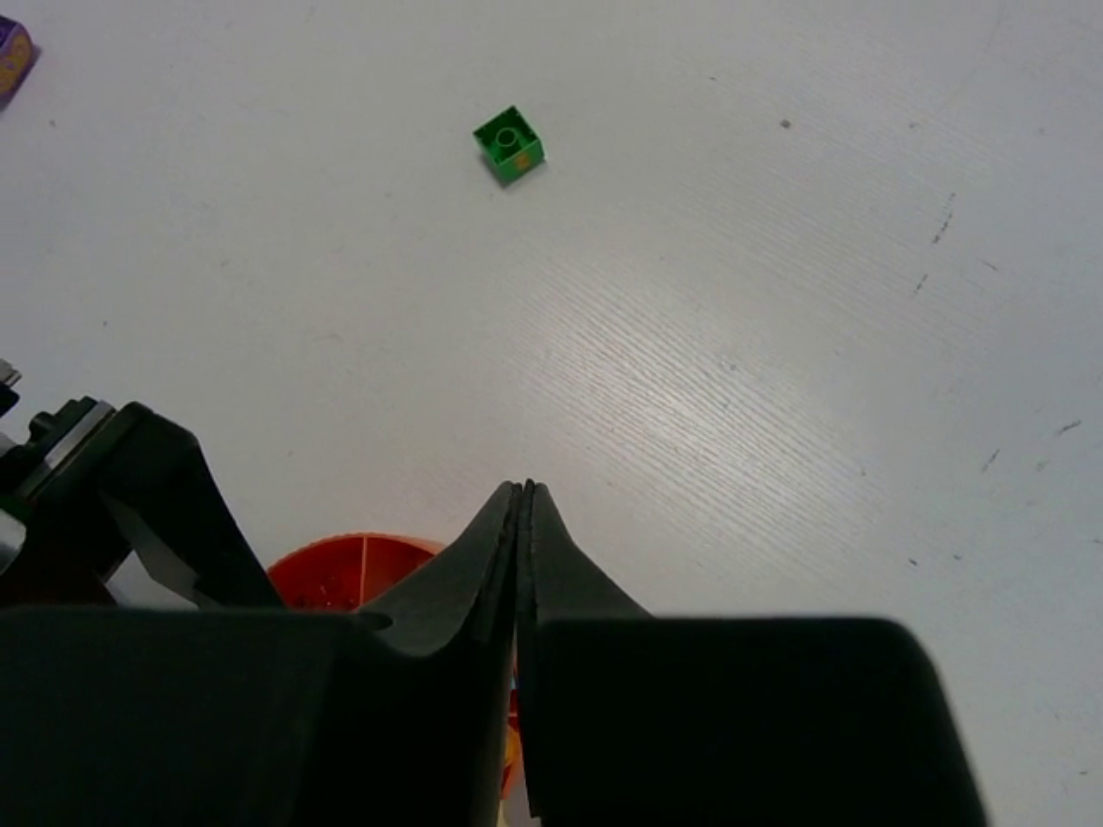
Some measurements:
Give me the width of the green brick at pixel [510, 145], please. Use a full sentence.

A gripper closing on the green brick at pixel [510, 145] needs an opening of about 3.3 centimeters.

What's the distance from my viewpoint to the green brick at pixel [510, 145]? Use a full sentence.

The green brick at pixel [510, 145] is at a depth of 41.5 centimeters.

